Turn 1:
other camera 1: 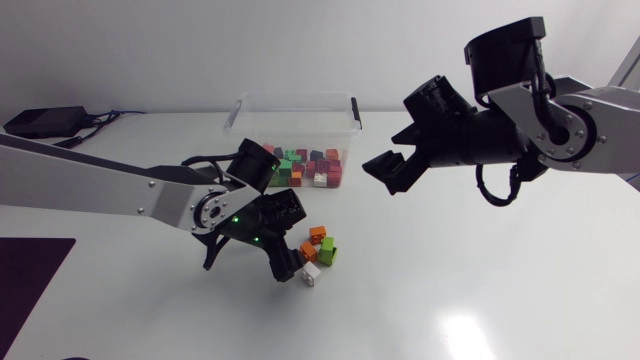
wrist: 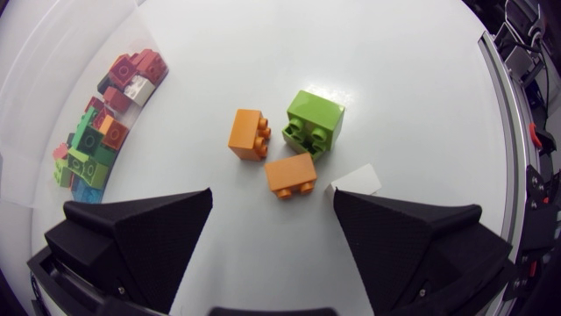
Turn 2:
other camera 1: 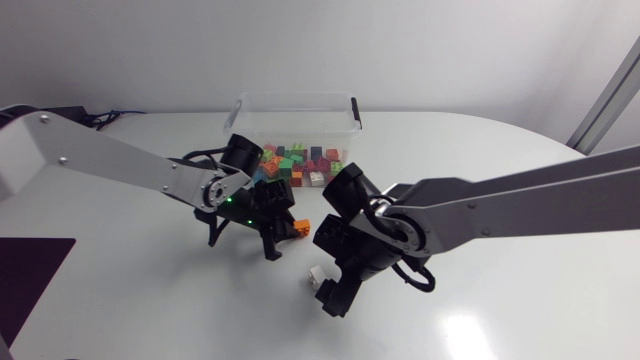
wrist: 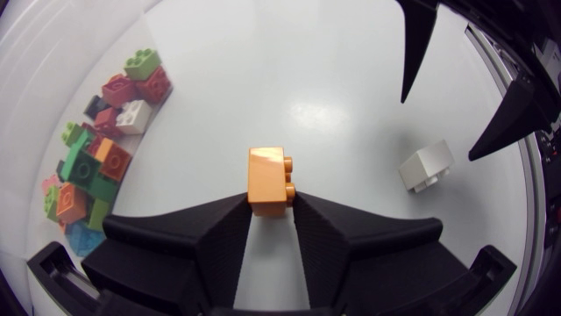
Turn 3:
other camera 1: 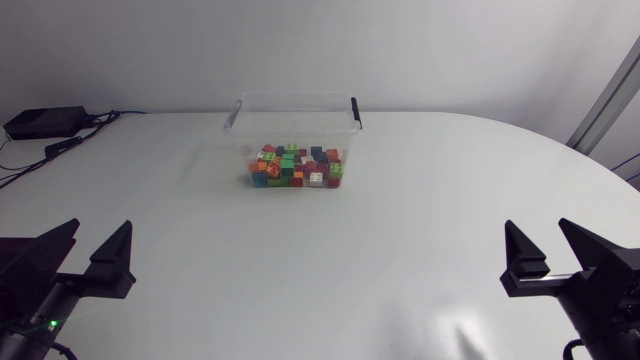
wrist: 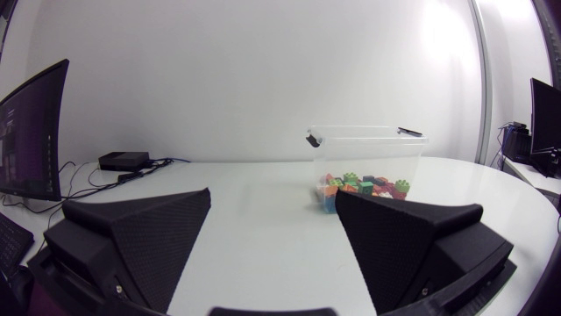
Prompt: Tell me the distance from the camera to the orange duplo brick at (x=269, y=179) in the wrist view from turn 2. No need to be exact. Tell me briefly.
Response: About 97 mm.

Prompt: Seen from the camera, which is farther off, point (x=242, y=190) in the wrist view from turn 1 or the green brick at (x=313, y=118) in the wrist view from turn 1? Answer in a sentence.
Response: Point (x=242, y=190) in the wrist view from turn 1 is the more distant one.

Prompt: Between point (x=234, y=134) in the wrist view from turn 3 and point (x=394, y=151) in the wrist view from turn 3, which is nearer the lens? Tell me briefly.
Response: Going with point (x=394, y=151) in the wrist view from turn 3.

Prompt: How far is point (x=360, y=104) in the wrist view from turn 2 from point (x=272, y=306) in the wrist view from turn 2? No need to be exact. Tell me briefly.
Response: Around 176 mm.

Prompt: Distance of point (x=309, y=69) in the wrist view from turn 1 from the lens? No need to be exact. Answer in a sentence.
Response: It's roughly 196 mm from the lens.

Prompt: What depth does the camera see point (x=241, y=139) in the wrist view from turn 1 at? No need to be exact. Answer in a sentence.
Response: The depth is 142 mm.

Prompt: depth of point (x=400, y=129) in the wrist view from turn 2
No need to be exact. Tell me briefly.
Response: About 146 mm.

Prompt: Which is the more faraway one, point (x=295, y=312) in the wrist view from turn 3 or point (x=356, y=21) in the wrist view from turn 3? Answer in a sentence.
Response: Point (x=356, y=21) in the wrist view from turn 3 is the farther one.

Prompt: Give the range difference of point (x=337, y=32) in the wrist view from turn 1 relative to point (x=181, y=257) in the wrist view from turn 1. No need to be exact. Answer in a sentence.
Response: My estimate is 146 mm.

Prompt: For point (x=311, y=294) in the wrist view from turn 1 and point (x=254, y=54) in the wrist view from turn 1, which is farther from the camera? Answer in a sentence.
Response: Point (x=254, y=54) in the wrist view from turn 1 is further.

